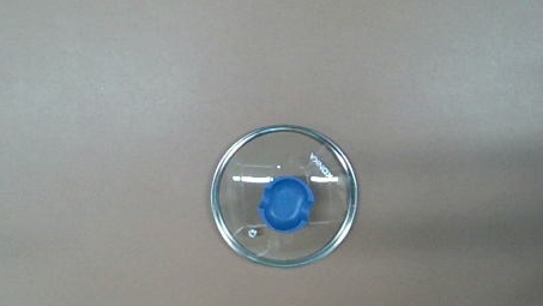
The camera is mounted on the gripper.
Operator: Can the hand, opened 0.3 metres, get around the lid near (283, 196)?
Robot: yes
